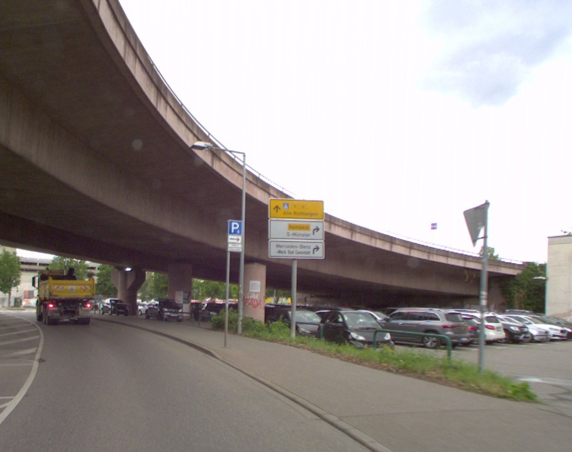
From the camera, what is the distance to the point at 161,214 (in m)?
25.5

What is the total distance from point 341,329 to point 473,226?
7.22 m

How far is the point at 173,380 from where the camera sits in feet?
27.2

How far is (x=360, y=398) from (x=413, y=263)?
44986 mm

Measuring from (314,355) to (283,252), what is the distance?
5538 mm

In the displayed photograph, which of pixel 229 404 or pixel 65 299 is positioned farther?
pixel 65 299

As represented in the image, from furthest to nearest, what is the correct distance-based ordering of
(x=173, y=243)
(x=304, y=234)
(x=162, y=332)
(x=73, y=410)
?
(x=173, y=243) → (x=162, y=332) → (x=304, y=234) → (x=73, y=410)

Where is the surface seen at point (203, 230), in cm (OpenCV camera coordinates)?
(-523, 20, 2958)

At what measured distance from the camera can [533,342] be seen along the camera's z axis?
27208mm

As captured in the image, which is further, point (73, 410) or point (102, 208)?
point (102, 208)

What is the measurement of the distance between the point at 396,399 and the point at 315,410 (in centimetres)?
132

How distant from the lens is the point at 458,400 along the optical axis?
6.91m

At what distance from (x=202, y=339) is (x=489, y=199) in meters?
9.77

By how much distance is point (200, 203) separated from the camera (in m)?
28.4

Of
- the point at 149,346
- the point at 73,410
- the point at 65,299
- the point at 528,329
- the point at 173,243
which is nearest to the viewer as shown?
the point at 73,410

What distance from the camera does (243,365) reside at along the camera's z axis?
33.1ft

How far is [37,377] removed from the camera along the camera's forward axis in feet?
26.9

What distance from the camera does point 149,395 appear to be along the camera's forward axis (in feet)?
22.7

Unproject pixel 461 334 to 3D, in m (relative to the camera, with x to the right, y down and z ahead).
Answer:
(6.90, 4.49, 21.34)

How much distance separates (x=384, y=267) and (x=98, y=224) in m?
30.8

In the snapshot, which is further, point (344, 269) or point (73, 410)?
point (344, 269)

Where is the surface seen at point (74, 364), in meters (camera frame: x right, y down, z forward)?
(-4.85, 3.09, 9.96)

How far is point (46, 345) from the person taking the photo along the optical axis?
13649 mm
